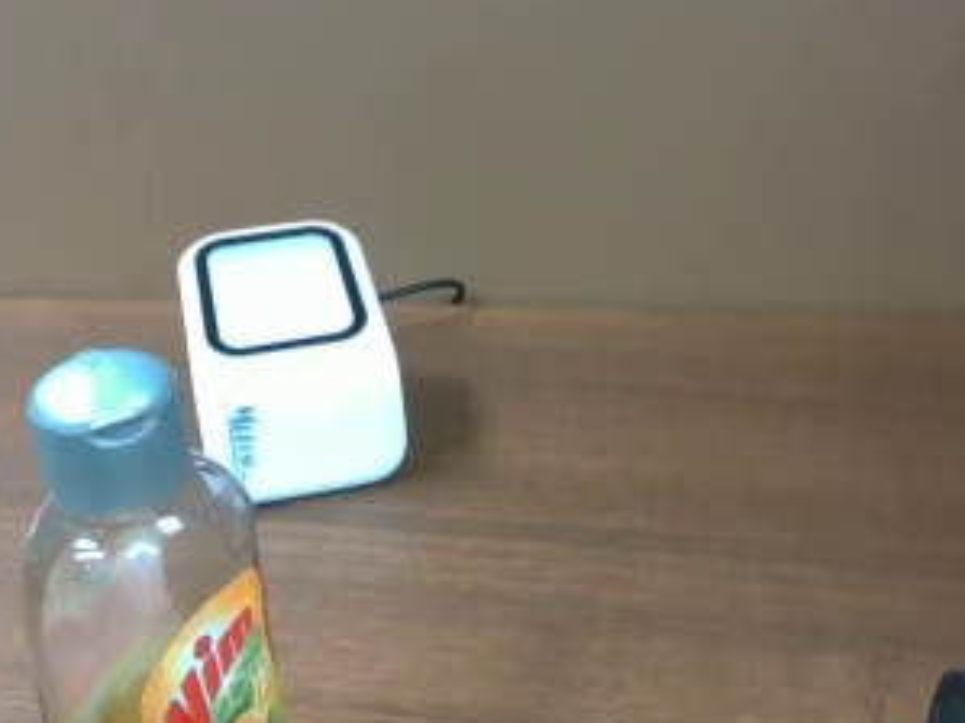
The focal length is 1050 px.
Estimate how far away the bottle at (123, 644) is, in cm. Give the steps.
True size ≈ 5.3 cm
Endpoints: (35, 660), (267, 619)
Size in pixels = √((267 - 35)² + (660 - 619)²) = 236 px
Depth = focal length × true size / size in pixels = 1050 × 5.3 / 236 = 23.6 cm
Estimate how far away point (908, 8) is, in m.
0.525
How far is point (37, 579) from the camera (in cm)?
23.5
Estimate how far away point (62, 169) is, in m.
0.661
